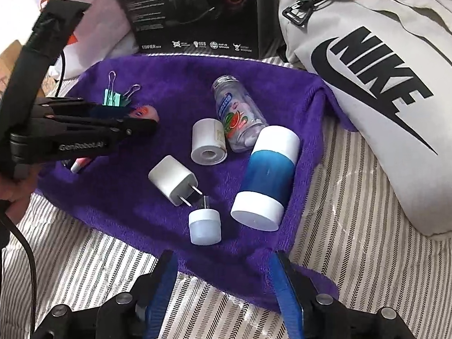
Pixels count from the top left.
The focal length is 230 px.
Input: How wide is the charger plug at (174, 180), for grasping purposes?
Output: approximately 4 cm
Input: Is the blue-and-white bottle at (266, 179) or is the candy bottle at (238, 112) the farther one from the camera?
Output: the candy bottle
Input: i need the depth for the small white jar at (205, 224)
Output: approximately 16 cm
